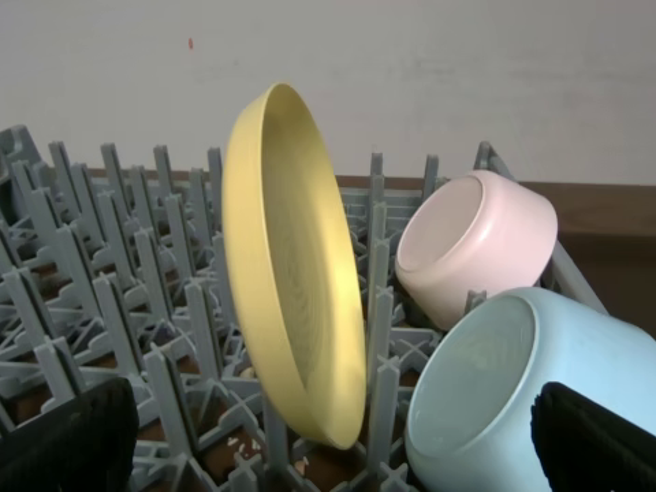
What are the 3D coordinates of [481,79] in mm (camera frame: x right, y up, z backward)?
(189, 204, -540)

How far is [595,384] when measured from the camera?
0.496ft

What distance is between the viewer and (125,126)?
1.974 ft

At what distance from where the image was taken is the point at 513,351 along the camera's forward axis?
173mm

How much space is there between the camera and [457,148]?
0.585m

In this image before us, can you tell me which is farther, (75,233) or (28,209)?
(28,209)

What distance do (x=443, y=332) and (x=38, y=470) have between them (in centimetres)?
28.3

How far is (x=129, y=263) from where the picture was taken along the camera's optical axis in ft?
1.249

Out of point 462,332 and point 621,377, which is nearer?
point 621,377

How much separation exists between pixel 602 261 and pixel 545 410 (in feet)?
1.364

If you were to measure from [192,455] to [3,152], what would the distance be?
383mm

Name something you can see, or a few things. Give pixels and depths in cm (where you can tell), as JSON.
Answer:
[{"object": "yellow plate", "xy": [294, 275]}, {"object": "white bowl", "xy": [477, 246], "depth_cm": 26.7}]

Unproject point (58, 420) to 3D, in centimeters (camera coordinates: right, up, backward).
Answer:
(-4.4, -2.9, -7.3)

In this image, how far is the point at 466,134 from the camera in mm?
576

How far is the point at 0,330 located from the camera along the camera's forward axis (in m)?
0.327

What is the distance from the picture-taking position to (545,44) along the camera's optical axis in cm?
51.4

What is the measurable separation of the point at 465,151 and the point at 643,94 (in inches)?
8.72

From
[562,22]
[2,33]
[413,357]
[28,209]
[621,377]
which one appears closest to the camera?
[621,377]
